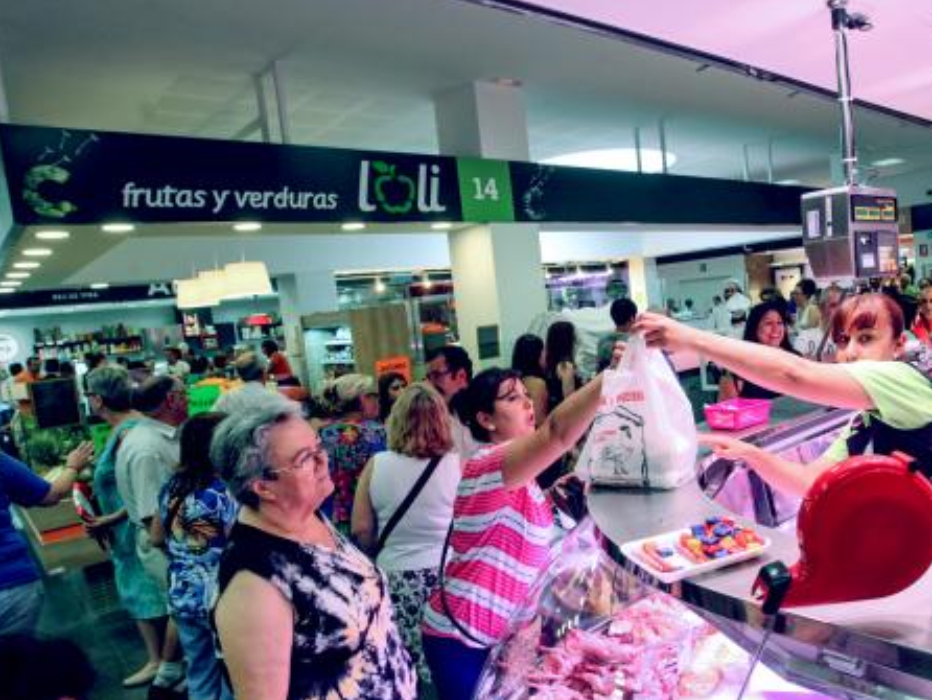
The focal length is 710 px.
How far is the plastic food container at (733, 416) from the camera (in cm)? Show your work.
Opposite edges: (705, 421), (771, 407)
Actual size: about 28.2 cm
Size in pixels = sqrt((771 - 705)^2 + (421 - 407)^2) = 67 px
Distance = focal length * actual size / size in pixels = 710 * 28.2 / 67 = 298.8 cm
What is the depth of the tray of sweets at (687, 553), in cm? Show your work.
Opposite edges: (637, 566), (757, 530)
Actual size: about 23.8 cm
Size in pixels = sqrt((757 - 637)^2 + (566 - 530)^2) = 125 px
Distance = focal length * actual size / size in pixels = 710 * 23.8 / 125 = 135.2 cm
